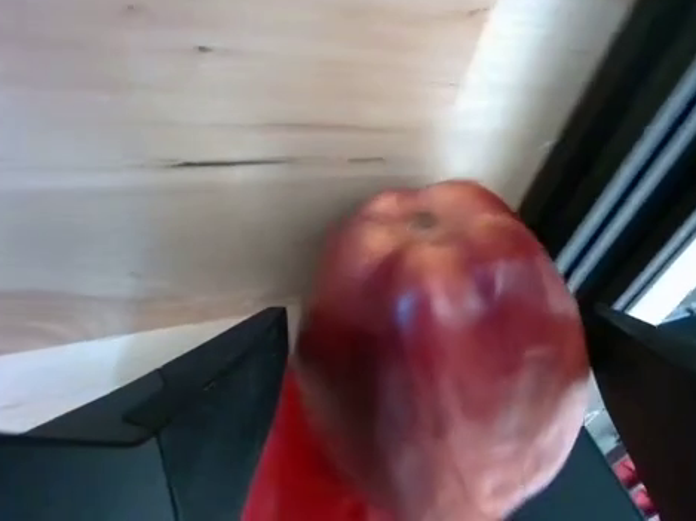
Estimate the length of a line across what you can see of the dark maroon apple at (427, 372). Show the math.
Physical span ~ 6.2 cm
Edges: (300, 333), (581, 420)
Span in pixels = sqrt((581 - 300)**2 + (420 - 333)**2) = 294 px
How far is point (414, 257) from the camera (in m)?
0.089
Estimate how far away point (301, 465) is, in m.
0.114
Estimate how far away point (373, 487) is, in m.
0.097
